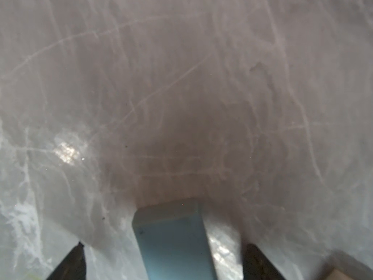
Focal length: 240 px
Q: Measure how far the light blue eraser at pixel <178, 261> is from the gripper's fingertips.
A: approx 0.8 centimeters
